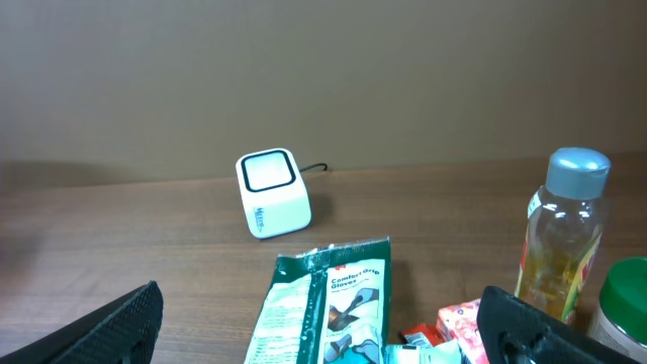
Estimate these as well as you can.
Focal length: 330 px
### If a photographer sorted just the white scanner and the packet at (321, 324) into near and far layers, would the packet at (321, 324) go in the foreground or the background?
The foreground

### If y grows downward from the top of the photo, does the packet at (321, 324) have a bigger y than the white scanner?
Yes

